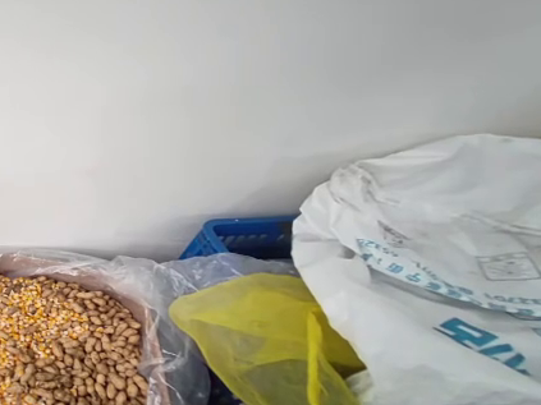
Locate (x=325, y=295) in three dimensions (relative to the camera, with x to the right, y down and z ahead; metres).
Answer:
(0.056, 0.138, 0.576)

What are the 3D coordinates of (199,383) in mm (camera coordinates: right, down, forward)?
(-72, 331, 613)

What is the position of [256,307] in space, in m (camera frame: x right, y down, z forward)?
(-0.008, 0.171, 0.587)

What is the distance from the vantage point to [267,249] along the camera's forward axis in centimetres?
88.8

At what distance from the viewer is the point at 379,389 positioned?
553 mm

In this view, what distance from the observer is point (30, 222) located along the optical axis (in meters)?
0.620

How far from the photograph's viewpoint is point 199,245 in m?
0.742

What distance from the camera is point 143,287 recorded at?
2.060ft

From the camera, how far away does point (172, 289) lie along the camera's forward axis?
2.085 feet

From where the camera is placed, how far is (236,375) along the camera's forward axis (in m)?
0.524

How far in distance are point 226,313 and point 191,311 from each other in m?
0.042

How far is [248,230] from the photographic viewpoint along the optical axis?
794 millimetres

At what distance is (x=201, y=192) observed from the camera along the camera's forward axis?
73.8cm
